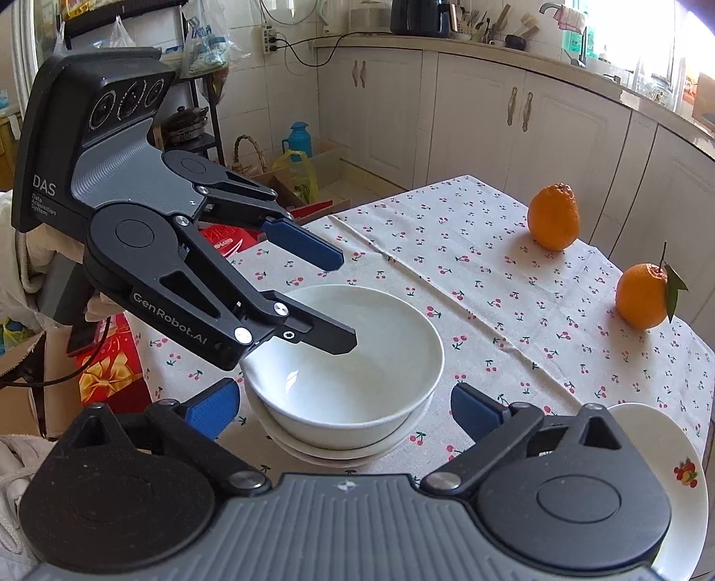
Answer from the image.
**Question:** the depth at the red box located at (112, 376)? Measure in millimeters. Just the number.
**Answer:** 414

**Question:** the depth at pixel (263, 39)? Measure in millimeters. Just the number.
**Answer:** 1244

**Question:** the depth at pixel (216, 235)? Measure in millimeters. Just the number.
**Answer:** 682

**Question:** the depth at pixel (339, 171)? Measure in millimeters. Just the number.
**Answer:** 1793

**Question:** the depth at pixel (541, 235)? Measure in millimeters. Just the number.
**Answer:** 396

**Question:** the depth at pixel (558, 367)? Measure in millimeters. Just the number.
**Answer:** 274

